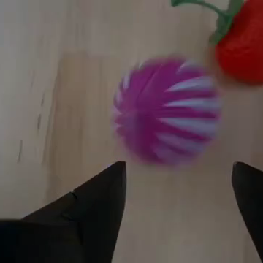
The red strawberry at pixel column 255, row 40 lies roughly 73mm from the fingertips.
